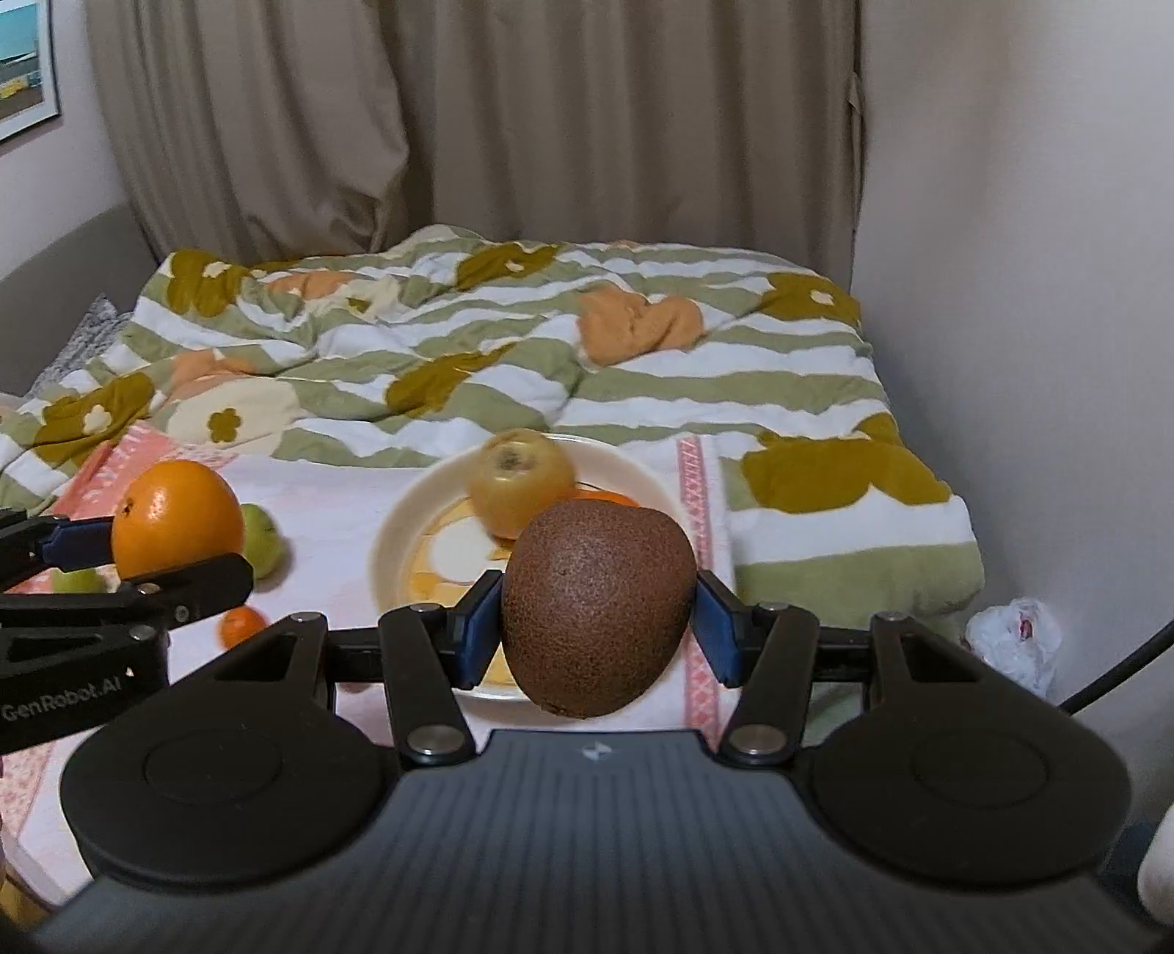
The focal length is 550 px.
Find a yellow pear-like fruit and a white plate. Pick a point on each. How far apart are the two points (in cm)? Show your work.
Yellow pear-like fruit: pixel (519, 481), depth ≈ 32.5 cm
White plate: pixel (400, 529), depth ≈ 34.5 cm
Offset across the image ≈ 9.0 cm
Depth offset = 34.5 − 32.5 = 2.0 cm
Straight-line distance = √(offset across the image² + depth offset²) = √(9.0² + 2.0²) = 9.2 cm
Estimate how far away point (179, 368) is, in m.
0.865
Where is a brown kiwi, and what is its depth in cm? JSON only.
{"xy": [599, 606], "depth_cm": 11.6}
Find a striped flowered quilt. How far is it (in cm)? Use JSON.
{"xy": [514, 346], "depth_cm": 89.0}
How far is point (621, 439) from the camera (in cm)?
72.1
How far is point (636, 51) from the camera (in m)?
1.020
